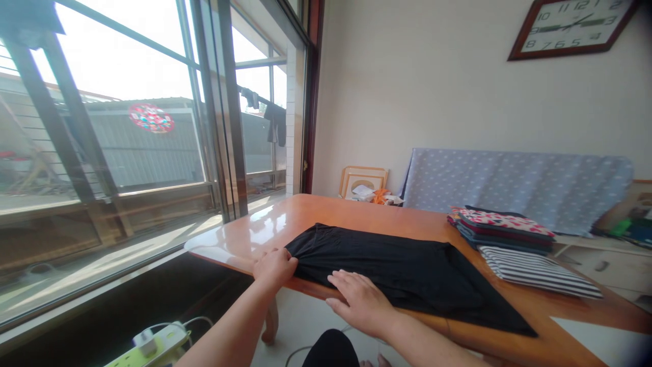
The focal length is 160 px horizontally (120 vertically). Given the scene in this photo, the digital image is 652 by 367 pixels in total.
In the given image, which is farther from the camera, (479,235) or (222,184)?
(222,184)

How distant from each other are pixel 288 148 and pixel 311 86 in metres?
0.73

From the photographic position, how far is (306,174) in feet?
5.64

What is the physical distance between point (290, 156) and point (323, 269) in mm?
1517

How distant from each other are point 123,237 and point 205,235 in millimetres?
2298

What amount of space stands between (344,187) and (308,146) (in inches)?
27.86

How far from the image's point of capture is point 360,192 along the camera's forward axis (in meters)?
1.76

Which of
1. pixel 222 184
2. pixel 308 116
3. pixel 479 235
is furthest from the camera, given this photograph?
pixel 308 116

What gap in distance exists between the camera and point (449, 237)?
0.70 meters

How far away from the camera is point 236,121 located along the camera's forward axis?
0.79m

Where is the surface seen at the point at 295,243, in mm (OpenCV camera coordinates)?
(-109, 245, 546)

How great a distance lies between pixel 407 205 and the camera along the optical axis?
1528 millimetres

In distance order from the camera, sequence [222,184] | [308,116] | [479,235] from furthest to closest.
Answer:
[308,116], [222,184], [479,235]

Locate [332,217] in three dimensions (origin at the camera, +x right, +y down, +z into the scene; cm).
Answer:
(2.3, 19.4, 80.3)

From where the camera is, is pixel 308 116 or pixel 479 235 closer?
pixel 479 235

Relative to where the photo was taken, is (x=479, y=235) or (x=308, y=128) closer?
(x=479, y=235)

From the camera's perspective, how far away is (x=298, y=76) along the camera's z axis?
1.41 meters

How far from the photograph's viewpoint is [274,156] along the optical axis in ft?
11.61

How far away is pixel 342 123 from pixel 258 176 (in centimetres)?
135.5

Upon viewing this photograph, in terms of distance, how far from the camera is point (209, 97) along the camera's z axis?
0.75m

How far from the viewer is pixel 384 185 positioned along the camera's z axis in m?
1.74

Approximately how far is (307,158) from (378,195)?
0.86 metres

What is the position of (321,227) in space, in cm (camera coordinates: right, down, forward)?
(-2.5, 21.0, 65.7)
